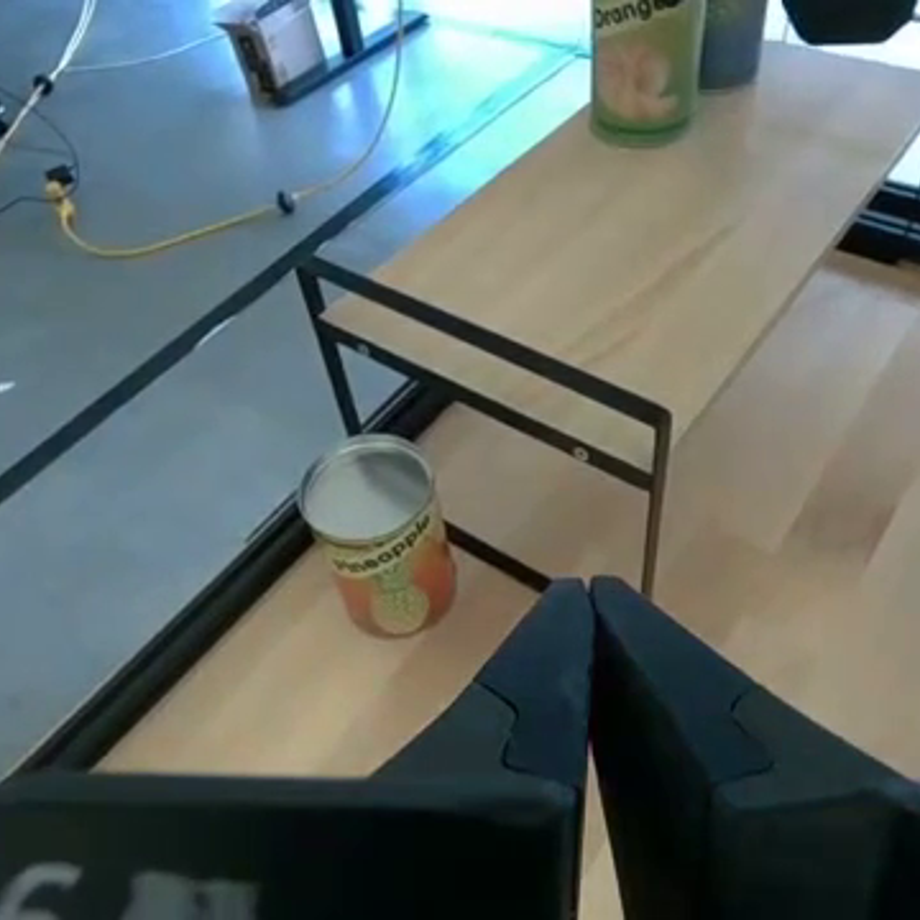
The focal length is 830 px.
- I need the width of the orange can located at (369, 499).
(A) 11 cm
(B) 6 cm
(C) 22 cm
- (B)
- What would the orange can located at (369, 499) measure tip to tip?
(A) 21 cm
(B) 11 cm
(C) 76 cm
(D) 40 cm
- (B)
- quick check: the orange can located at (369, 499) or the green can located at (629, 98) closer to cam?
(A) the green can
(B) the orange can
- (B)
